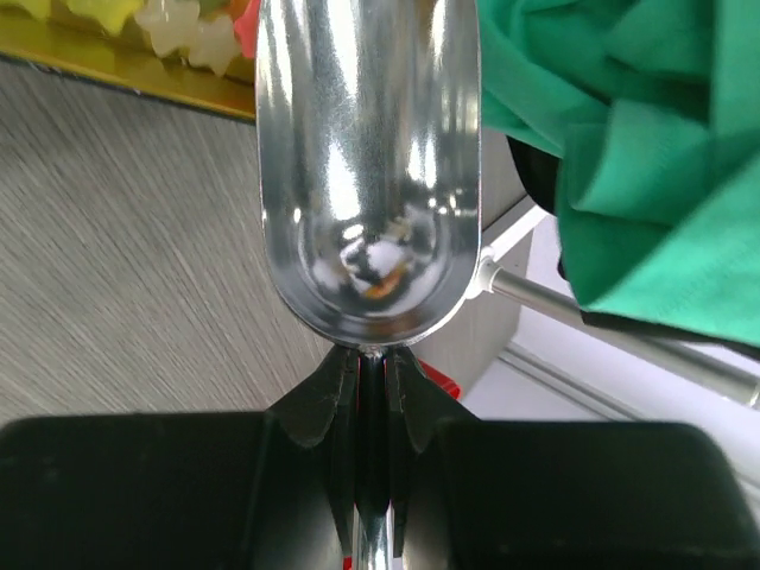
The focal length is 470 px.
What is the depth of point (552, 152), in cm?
22.1
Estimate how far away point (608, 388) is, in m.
0.707
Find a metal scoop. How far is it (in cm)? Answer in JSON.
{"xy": [368, 83], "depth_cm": 10.8}
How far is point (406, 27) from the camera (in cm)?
10.5
